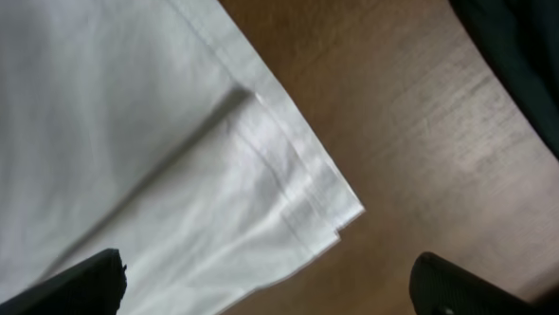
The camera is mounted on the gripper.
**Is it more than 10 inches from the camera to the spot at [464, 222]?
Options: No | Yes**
No

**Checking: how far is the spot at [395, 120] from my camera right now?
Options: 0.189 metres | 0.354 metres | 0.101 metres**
0.189 metres

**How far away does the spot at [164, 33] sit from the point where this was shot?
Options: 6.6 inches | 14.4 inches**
6.6 inches

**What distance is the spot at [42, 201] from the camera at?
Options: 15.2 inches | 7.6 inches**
7.6 inches

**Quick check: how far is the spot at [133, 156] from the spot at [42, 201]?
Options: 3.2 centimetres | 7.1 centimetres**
7.1 centimetres

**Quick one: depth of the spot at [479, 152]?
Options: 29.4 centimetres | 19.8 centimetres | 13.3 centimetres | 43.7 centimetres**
19.8 centimetres

